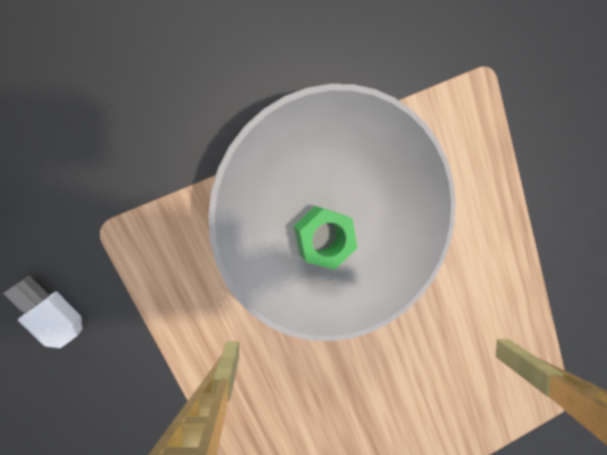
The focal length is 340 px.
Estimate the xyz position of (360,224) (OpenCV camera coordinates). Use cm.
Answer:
(3.6, -0.3, 22.2)

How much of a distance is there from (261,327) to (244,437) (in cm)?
7.9

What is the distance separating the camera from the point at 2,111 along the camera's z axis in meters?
0.165

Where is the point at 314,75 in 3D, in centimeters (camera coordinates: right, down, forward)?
(0.7, -9.1, 20.2)

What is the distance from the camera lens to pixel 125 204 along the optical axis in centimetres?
18.8

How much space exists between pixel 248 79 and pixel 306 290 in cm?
13.0

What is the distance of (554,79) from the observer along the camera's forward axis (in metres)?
0.244

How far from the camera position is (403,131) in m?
0.197

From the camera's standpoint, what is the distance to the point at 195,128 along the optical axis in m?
0.190

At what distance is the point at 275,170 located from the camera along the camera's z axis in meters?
0.200

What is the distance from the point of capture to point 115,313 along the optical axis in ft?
0.647

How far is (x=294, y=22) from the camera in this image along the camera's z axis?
19.4 centimetres

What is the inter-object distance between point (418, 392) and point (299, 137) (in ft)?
0.672

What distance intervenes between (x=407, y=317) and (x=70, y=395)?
8.62 inches
